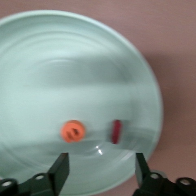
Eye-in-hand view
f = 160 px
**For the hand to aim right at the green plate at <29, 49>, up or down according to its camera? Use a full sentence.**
To point right at the green plate at <29, 49>, the image-frame shift for the gripper is up.

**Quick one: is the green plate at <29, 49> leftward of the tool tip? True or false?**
true

